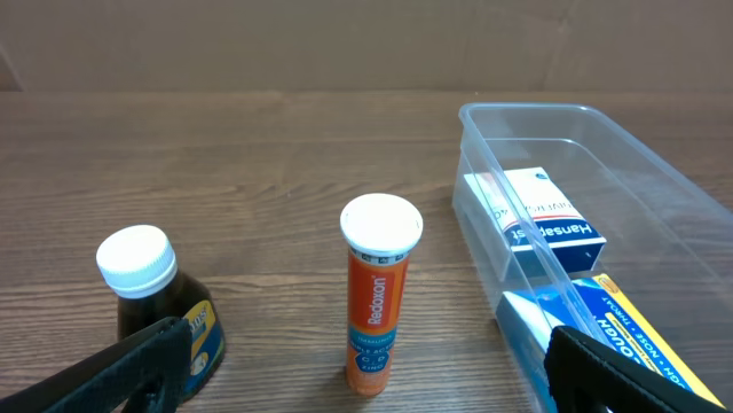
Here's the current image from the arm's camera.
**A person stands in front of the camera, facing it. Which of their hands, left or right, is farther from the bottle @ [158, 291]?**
left

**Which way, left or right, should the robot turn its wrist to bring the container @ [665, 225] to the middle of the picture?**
right

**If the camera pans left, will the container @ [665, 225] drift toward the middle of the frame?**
no

